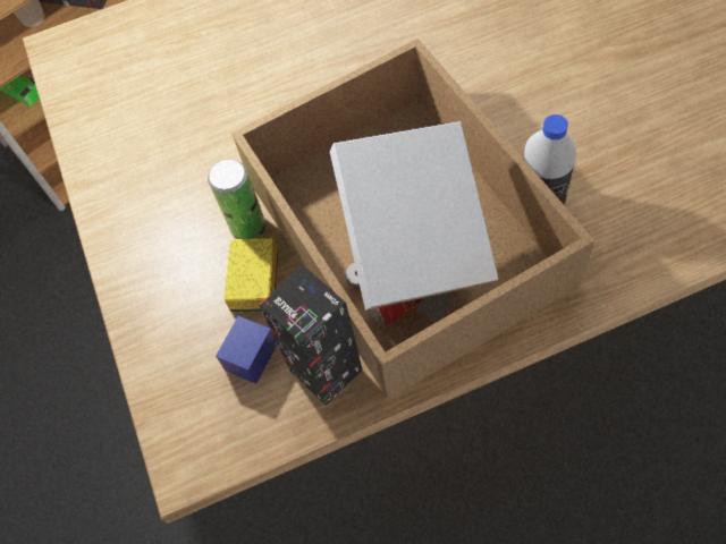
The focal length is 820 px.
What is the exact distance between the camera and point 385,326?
1085 millimetres

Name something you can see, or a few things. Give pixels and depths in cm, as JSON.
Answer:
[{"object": "block", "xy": [246, 349], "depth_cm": 103.4}, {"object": "sponge", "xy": [250, 273], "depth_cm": 110.3}, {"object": "box", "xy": [313, 333], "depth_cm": 87.4}]

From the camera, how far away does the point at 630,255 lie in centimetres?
110.6

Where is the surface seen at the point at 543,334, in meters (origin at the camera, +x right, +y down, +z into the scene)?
(0.235, 0.082, 1.063)

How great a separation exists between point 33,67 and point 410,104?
2.103 feet

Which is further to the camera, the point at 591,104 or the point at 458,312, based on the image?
the point at 591,104

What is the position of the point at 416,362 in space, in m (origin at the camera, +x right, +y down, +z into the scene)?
(0.065, 0.109, 0.988)

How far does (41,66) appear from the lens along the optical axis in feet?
4.497

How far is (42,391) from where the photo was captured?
2.010 meters

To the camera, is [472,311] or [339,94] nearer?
[472,311]

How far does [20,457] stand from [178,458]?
1.094m

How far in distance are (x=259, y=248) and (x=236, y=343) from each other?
14.9 cm

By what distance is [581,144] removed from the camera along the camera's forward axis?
1198 millimetres

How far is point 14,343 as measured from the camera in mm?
2080

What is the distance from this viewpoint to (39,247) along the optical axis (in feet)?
7.260

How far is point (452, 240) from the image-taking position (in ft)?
3.274

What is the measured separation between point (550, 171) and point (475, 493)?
981mm

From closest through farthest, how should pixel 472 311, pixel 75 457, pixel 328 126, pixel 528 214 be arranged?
pixel 472 311 → pixel 528 214 → pixel 328 126 → pixel 75 457
